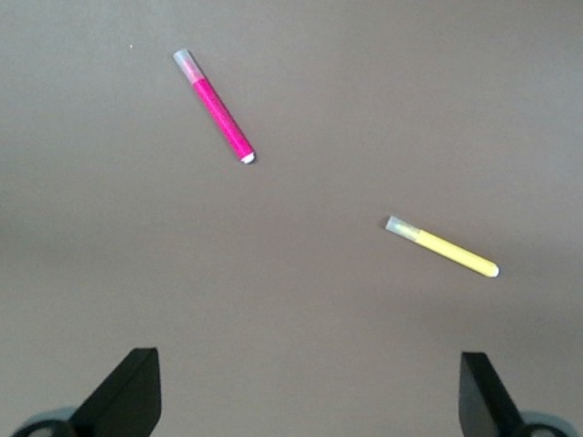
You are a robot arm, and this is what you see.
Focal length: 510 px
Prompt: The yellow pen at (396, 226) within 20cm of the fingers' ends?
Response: No.

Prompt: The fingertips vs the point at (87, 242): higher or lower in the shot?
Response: Lower.

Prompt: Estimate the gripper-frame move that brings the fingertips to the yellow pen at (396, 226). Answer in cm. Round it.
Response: 7cm right, then 4cm down, then 39cm forward.

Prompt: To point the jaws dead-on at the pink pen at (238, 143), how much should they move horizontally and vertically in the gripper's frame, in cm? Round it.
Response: 10cm left, then 5cm up.

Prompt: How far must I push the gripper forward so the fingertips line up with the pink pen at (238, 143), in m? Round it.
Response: Approx. 0.38m.

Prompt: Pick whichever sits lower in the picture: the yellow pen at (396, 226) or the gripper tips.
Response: The gripper tips.

